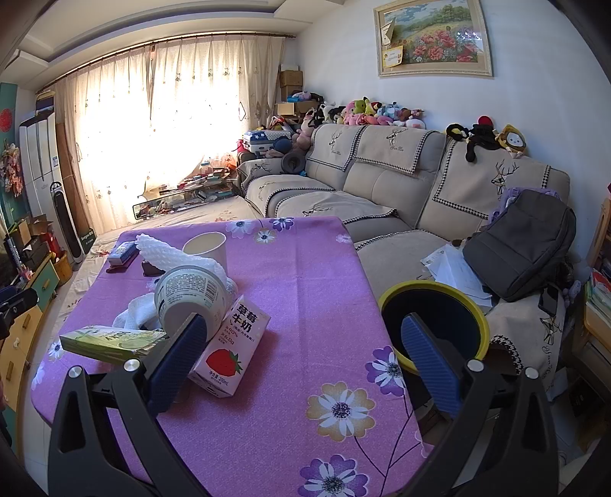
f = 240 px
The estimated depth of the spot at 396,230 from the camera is 46.3 in.
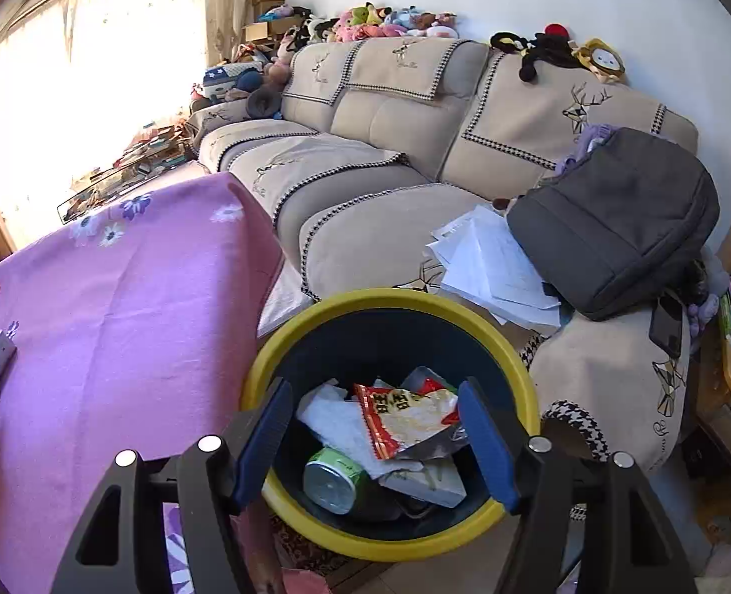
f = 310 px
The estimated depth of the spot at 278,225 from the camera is 35.2 in.
